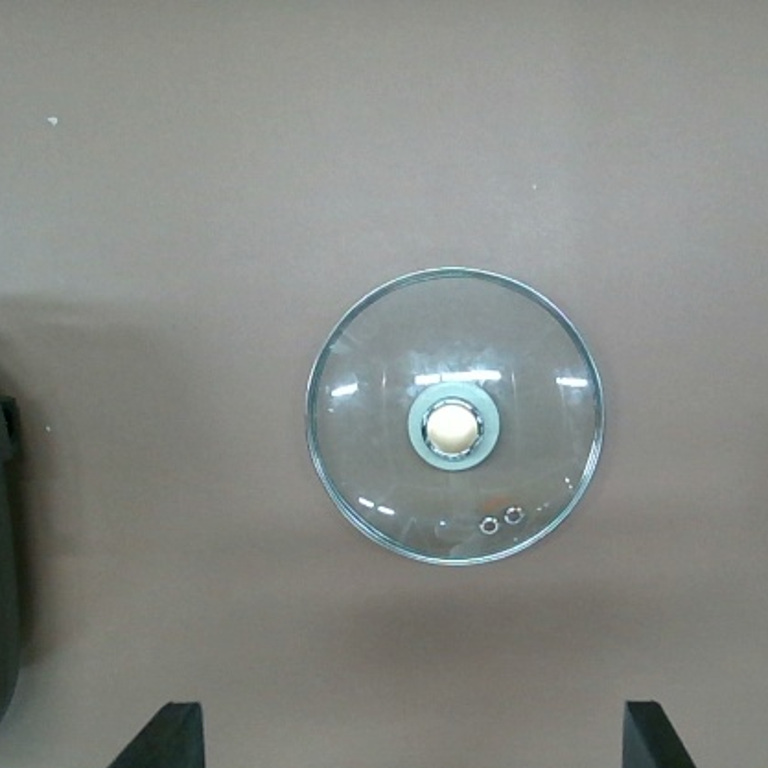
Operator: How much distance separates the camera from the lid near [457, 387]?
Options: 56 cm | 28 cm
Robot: 56 cm
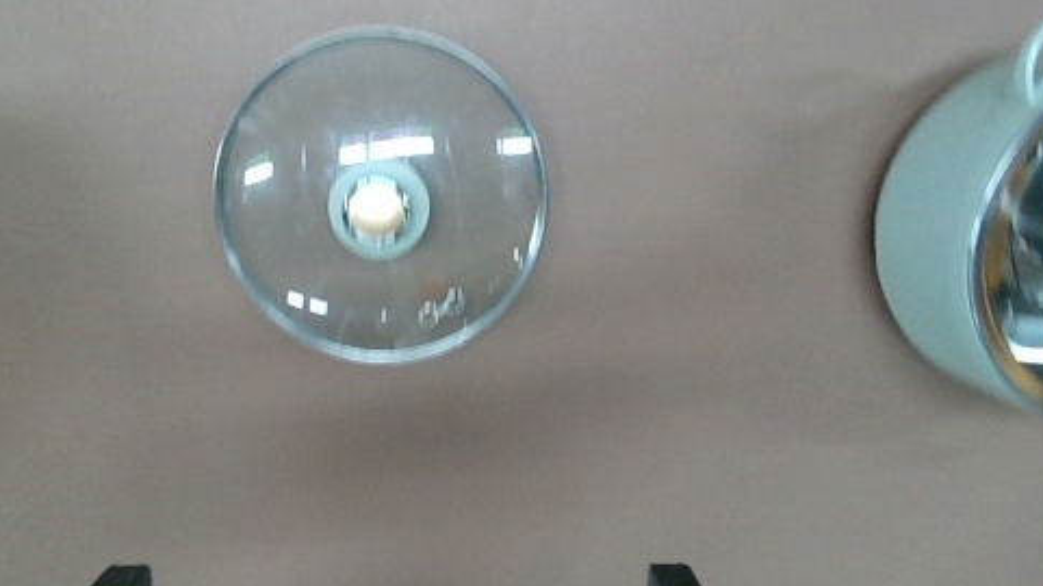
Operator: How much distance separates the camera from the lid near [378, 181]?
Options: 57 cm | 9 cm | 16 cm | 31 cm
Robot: 57 cm
